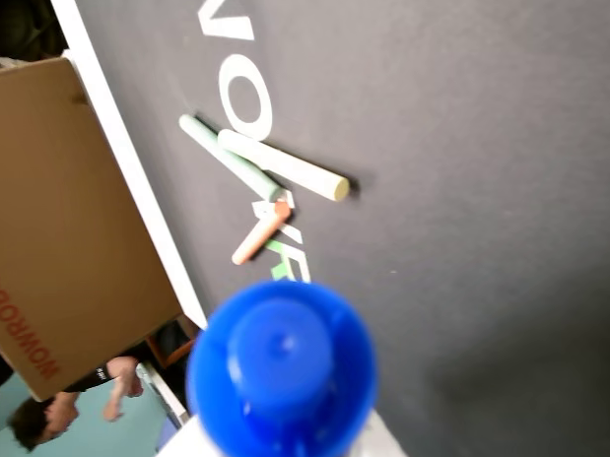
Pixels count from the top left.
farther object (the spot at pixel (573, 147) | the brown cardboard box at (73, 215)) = brown cardboard box at (73, 215)
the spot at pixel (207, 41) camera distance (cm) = 16.3
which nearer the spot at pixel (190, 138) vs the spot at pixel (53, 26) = spot at pixel (190, 138)
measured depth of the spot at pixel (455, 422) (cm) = 15.1
